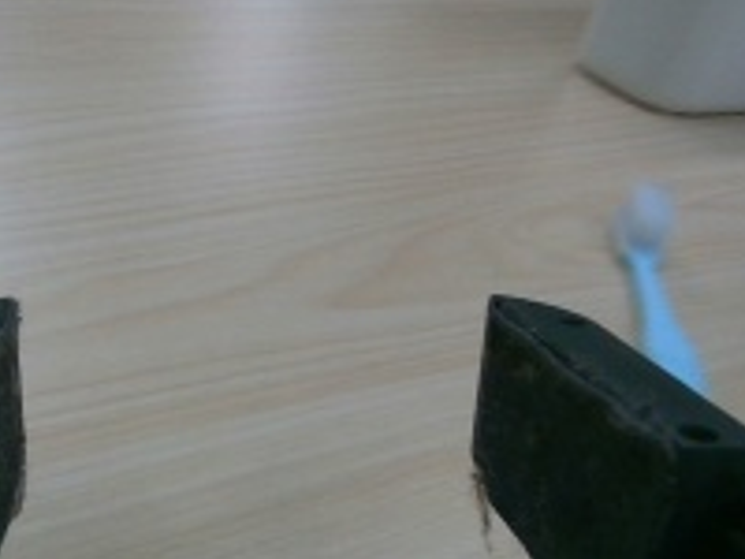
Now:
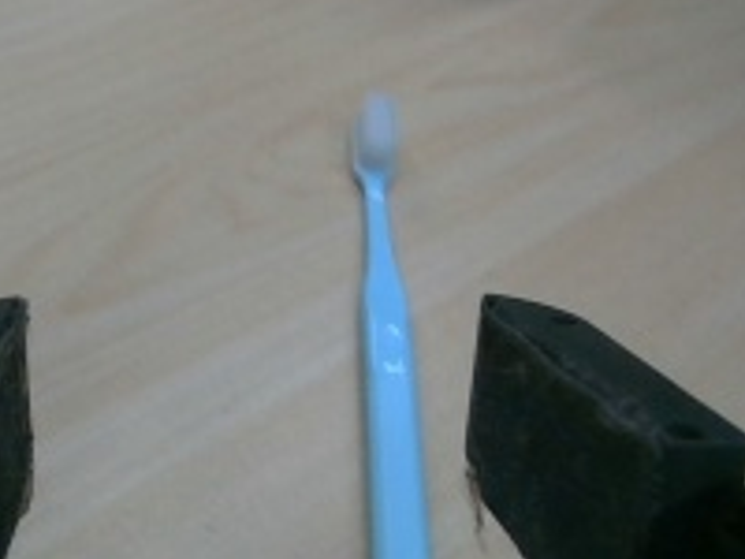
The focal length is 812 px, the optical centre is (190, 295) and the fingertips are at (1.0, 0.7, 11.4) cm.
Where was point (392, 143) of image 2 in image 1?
[662, 232]
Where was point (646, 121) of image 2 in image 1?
out of view
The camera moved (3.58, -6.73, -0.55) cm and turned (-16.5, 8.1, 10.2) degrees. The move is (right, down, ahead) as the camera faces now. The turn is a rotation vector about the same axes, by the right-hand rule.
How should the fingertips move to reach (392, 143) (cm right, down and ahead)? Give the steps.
Match in image 1: (662, 232)
Lens distortion: small
Corrected for the turn = (662, 232) rotated by (16.5, -8.1, -10.2) degrees = (510, -78)
Parallax in y = -78 - 143 = -221 px
Pixels from centre = -78 - 295 = -373 px
Depth = (focal length * move down - pixels from centre * move ahead) / parallax = (812 * (-6.73) - (-373) * (-0.55)) / (-221) = (-5464.76 - 205.15) / (-221) = -5669.91 / (-221) = 25.7 cm
Right of the camera = (x - centre x) * depth / focal length = (392 - 190) * 25.7 / 812 = 6.4 cm
Down from the camera = (y - centre y) * depth / focal length = (143 - 295) * 25.7 / 812 = -4.8 cm
Offset = (right, down, depth) - fingertips = (6.4, -4.8, 25.7) - (1.0, 0.7, 11.4) = (5.4, -5.5, 14.3) cm
Is that point where the fingertips would close? no
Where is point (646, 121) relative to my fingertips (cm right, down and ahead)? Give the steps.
Match in image 1: out of view, so can't triangulate
Depth: about 28.5 cm
Right of the camera = (x - centre x) * depth / focal length = (646 - 190) * 28.5 / 812 = 16.0 cm
Down from the camera = (y - centre y) * depth / focal length = (121 - 295) * 28.5 / 812 = -6.1 cm
Offset = (right, down, depth) - fingertips = (16.0, -6.1, 28.5) - (1.0, 0.7, 11.4) = (15.0, -6.8, 17.1) cm
Is that point where the fingertips would close? no
